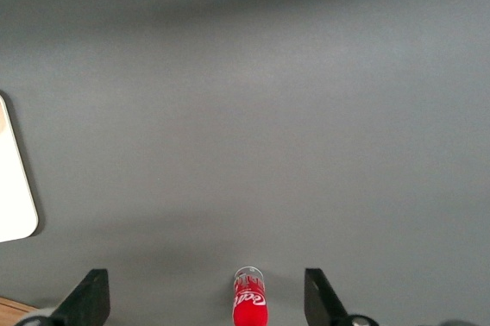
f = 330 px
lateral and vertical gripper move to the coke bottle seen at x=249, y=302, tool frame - 5 centimeters to the right, 20 centimeters down
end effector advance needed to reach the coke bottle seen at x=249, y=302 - 32 centimeters
